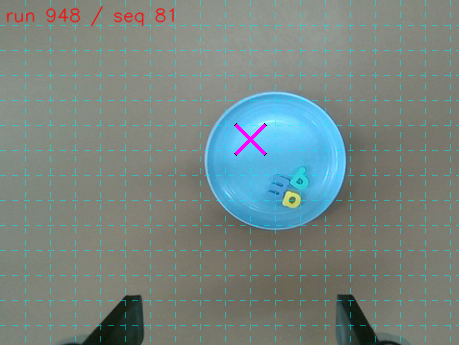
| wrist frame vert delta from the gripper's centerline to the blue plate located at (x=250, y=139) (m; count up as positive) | 0.09 |
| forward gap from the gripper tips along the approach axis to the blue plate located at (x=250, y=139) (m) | 0.32 |
